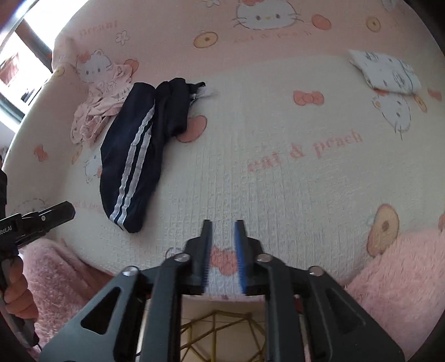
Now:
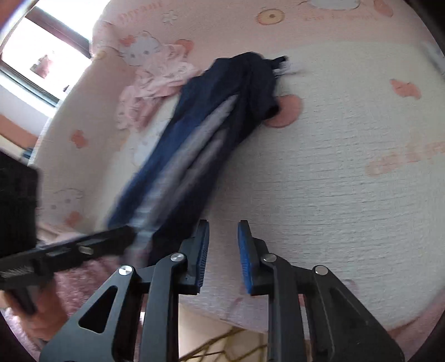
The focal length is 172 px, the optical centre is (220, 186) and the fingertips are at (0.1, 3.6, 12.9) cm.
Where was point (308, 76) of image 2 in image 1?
[218, 98]
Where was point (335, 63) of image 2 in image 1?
[244, 84]
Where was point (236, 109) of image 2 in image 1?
[156, 128]
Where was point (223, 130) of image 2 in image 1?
[146, 145]
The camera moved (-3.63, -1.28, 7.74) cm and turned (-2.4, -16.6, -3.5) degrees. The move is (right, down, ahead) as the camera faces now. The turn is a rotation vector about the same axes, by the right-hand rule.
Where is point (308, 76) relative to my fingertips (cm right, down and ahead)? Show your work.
Match in image 1: (218, 98)
Lens distortion: too large to triangulate
Depth by eye ≈ 17.1 cm
Right of the camera ≈ 11.6 cm
Down from the camera ≈ -14.5 cm
From the fingertips = (right, down, depth) - fingertips = (11.6, -14.5, 17.1) - (0.1, 3.6, 12.9) = (11.5, -18.1, 4.2) cm
Between the fingers? no
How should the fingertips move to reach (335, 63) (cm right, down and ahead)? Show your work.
Match in image 1: (244, 84)
Lens distortion: too large to triangulate
Depth by eye ≈ 15.3 cm
Right of the camera ≈ 16.3 cm
Down from the camera ≈ -17.4 cm
From the fingertips = (right, down, depth) - fingertips = (16.3, -17.4, 15.3) - (0.1, 3.6, 12.9) = (16.2, -21.0, 2.4) cm
Between the fingers? no
